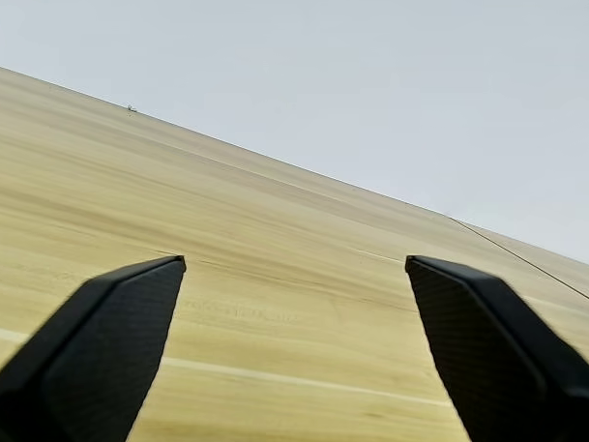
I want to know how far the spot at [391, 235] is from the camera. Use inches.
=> 16.7 in
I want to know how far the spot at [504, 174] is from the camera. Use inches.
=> 25.0 in
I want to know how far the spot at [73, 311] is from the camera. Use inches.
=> 2.4 in
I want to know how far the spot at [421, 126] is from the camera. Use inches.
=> 23.1 in
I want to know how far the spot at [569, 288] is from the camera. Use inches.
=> 19.2 in
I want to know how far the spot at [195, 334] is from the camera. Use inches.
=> 6.3 in
